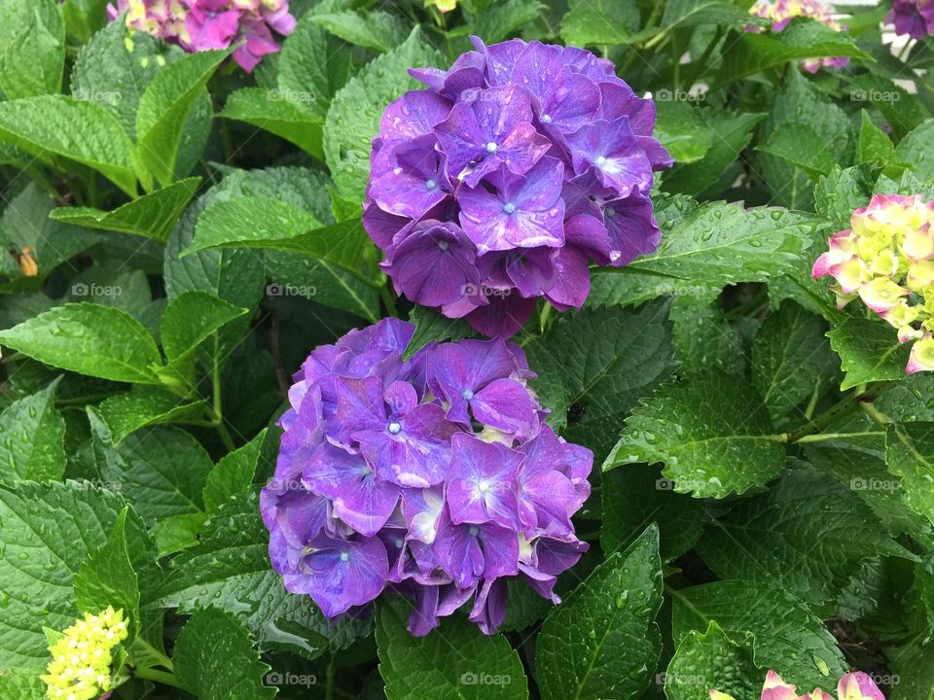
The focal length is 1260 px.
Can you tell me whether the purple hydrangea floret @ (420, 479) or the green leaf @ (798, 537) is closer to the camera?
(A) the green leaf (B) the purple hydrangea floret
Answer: B
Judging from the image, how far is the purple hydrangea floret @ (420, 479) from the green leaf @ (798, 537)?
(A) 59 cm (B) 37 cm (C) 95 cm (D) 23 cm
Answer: D
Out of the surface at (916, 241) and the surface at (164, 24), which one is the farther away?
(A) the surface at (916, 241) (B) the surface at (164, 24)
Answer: B
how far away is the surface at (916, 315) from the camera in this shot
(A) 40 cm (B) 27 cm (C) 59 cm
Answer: C
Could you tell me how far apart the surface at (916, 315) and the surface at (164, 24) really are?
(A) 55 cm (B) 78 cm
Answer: A
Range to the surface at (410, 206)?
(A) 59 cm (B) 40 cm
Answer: A
